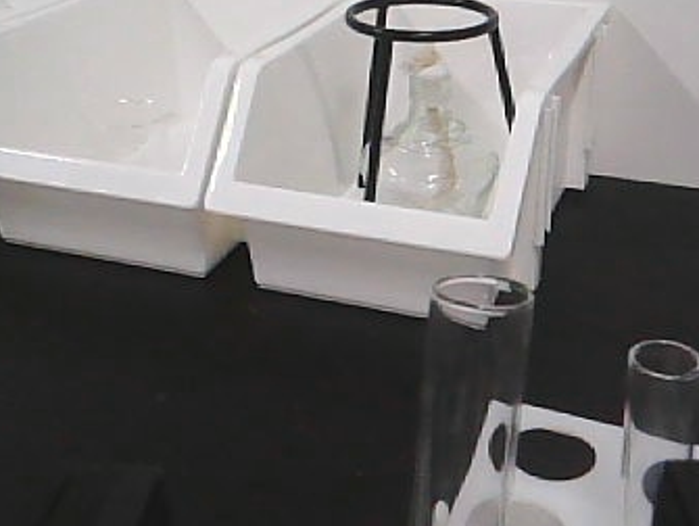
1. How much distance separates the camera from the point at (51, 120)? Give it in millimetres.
The point at (51, 120) is at a depth of 620 mm.
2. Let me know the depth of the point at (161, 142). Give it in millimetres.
Relative to the camera, the point at (161, 142) sits at a depth of 702 mm.
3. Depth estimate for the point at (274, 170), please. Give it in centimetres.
From the lens, the point at (274, 170) is about 54.8 cm away.
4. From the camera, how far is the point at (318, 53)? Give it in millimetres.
Measured from the camera, the point at (318, 53) is 586 mm away.
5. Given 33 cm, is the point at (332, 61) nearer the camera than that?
No.
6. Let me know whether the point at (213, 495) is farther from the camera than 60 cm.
No.
